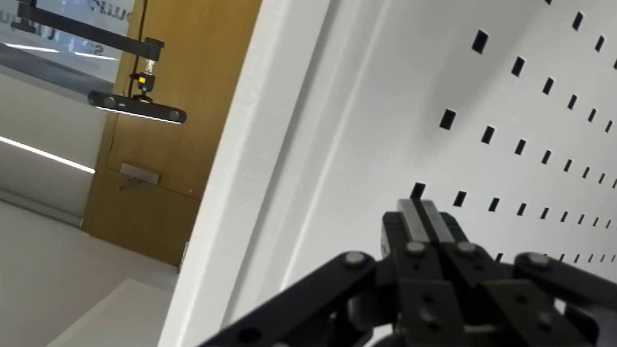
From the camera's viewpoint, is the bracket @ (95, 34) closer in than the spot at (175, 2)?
yep
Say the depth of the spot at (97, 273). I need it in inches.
109.0 inches.
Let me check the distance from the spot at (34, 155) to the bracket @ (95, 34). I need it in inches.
They're about 113.0 inches apart.
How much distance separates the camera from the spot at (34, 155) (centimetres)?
Approximately 320.5 centimetres.
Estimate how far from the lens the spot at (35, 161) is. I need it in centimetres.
321.1 centimetres, roughly.
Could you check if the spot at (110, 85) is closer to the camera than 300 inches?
yep
